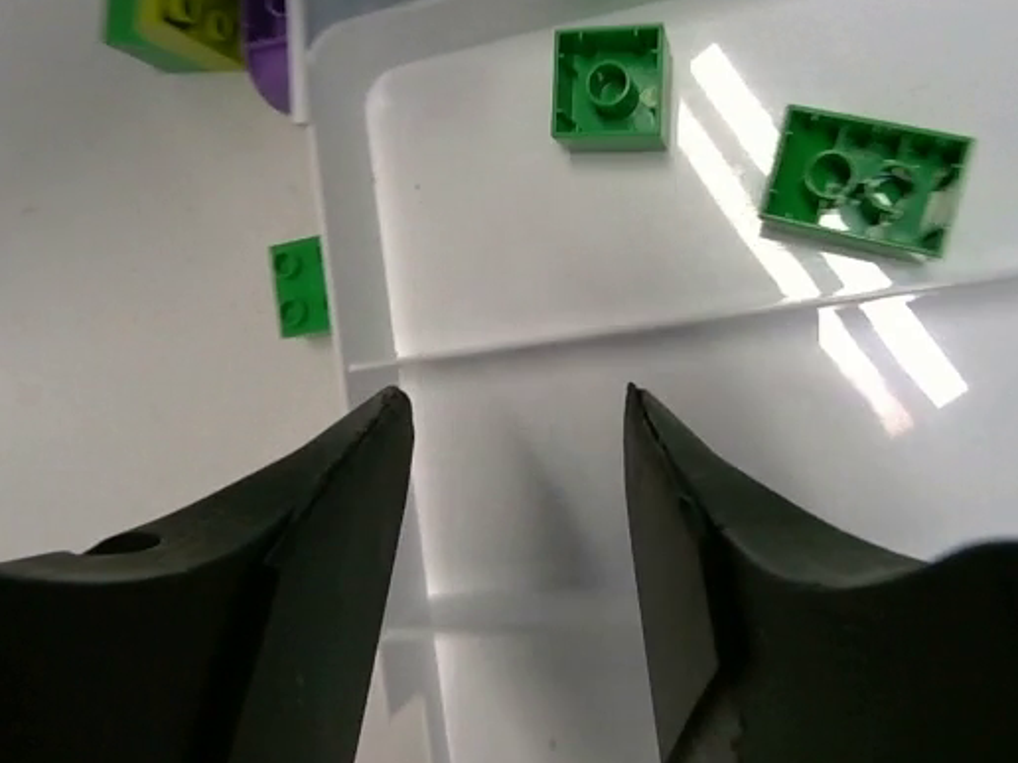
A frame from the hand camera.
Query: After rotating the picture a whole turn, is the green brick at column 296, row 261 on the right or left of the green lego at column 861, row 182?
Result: left
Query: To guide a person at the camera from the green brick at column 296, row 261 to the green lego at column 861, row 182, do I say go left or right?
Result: right
